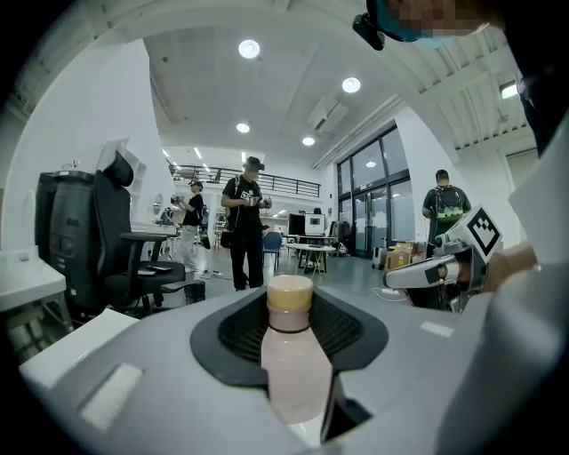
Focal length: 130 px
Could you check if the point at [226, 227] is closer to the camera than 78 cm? No
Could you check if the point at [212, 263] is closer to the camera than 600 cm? Yes
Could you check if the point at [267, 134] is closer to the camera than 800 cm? Yes
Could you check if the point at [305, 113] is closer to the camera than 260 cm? No
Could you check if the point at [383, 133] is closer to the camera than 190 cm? No
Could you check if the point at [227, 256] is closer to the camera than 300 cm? No
